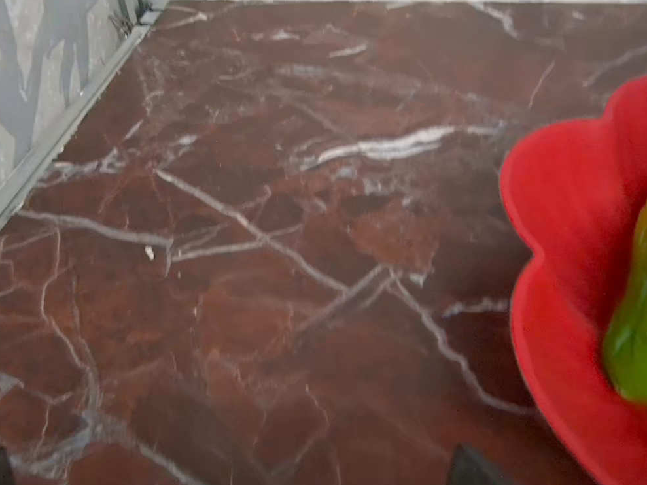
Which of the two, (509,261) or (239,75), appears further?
(239,75)

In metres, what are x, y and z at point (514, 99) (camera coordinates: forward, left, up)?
(0.317, -0.119, 0.088)

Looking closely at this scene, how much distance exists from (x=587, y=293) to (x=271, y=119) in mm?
194

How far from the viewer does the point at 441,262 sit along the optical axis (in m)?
0.23

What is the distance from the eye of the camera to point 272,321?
0.21m

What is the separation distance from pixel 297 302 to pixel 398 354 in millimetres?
49

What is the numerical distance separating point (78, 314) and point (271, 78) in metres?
0.21

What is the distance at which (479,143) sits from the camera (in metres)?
0.29

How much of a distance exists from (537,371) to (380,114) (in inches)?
7.63

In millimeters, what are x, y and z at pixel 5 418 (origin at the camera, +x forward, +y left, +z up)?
(170, 138, -72)

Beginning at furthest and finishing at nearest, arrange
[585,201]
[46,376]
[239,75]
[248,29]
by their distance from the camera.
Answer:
[248,29] → [239,75] → [585,201] → [46,376]

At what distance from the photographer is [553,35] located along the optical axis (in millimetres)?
366

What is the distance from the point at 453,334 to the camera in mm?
211

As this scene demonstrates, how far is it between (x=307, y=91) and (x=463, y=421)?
222 mm

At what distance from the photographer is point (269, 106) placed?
12.11 inches

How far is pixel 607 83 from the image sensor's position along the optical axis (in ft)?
1.08

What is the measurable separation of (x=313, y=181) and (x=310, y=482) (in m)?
0.15

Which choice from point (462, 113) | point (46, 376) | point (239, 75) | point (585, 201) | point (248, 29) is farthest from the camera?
point (248, 29)

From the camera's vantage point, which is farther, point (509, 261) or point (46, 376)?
point (509, 261)

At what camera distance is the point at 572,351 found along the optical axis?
7.22 inches

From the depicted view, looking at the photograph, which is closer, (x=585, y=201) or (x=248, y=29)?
(x=585, y=201)

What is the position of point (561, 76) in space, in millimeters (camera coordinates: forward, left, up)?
(334, -154, 107)

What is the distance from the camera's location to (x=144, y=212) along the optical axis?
245 millimetres
